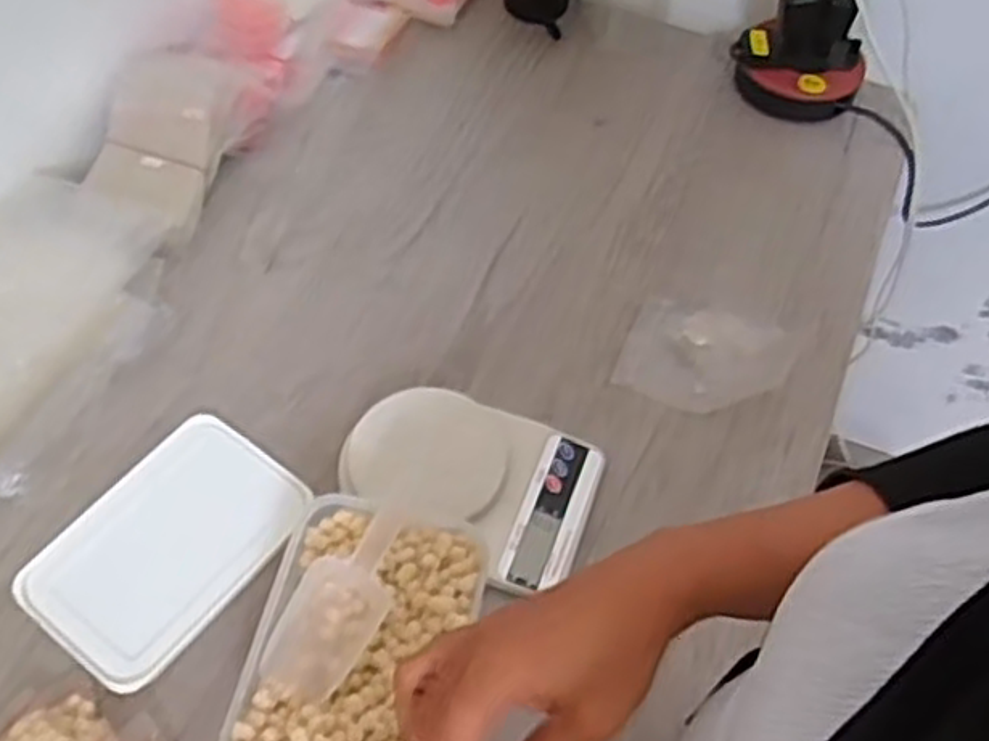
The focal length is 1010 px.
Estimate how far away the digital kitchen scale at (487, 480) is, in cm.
74.3
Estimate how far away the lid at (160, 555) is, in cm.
72.9
